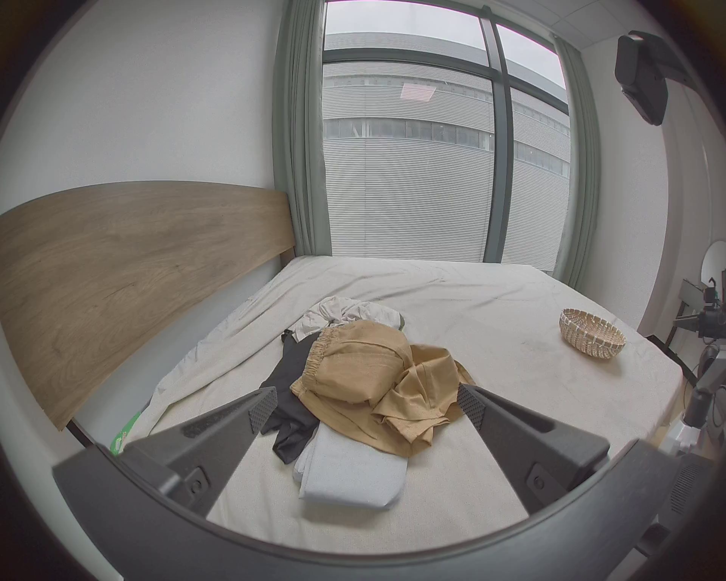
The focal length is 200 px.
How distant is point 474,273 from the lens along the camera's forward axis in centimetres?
112.6

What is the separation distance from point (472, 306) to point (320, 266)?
861 mm

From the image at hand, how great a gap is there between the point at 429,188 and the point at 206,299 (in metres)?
1.52

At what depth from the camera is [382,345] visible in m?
0.35

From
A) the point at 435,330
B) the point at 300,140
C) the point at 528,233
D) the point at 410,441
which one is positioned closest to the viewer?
the point at 410,441

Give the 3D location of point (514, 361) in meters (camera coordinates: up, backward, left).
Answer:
(-0.198, -0.444, -0.424)

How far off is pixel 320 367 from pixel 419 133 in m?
1.62

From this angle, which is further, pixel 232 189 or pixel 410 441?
pixel 232 189

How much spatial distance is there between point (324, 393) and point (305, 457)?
10.9cm

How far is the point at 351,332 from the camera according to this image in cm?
41.9

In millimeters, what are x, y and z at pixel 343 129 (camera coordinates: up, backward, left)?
(1180, -1182, 135)

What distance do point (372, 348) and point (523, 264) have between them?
1769mm

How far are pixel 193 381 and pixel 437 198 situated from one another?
1679 millimetres

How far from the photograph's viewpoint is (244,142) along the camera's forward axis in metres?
0.77

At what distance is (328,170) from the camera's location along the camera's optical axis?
1.30 m

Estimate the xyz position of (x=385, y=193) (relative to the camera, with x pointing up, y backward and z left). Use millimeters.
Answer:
(717, -1356, -169)

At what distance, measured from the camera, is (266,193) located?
3.156ft

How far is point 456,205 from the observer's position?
1373 millimetres

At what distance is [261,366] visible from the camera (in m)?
0.44

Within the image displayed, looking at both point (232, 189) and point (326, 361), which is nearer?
point (326, 361)

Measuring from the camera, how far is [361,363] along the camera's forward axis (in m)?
0.32

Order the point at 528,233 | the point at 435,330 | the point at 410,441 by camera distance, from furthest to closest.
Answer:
1. the point at 528,233
2. the point at 435,330
3. the point at 410,441
